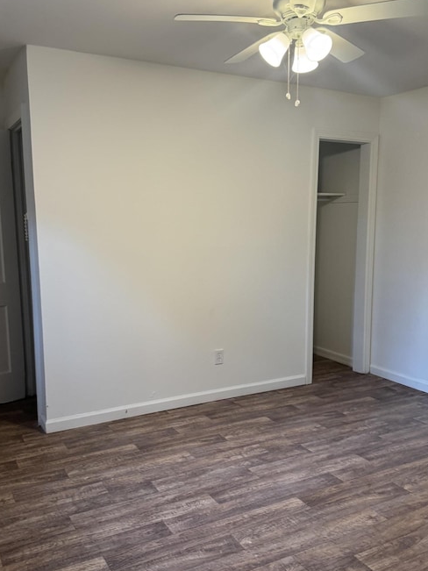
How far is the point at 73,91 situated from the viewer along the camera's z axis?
130 inches

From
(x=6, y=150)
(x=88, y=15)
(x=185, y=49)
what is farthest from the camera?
(x=6, y=150)

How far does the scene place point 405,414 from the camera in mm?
3767

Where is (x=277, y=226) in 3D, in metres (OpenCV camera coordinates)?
(0.55, -0.50, 4.18)

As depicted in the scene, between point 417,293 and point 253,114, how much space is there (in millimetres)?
2107

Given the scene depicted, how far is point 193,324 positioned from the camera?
3.89m

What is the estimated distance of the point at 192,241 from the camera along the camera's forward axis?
3.81 meters

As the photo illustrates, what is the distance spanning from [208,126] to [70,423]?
2.45 m

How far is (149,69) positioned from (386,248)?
2.64 metres

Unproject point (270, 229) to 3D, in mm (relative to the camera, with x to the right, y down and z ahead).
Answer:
(483, -479, 4148)

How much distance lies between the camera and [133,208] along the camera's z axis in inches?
140

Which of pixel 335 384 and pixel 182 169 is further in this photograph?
pixel 335 384

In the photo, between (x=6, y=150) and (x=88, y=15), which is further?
(x=6, y=150)

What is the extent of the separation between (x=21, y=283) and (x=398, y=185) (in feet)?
11.3

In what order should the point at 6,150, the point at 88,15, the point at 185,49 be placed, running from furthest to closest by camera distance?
the point at 6,150 > the point at 185,49 > the point at 88,15

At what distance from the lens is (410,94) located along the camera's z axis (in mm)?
4256

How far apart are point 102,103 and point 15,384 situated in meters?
2.38

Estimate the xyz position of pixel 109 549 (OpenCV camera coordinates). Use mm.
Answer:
(-482, 1215, 2211)

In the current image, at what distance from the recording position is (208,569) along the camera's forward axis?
2.07 meters

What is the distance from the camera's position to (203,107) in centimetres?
374

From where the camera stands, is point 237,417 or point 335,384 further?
point 335,384

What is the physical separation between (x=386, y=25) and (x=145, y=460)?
293 centimetres

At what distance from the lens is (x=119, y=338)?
11.8 ft
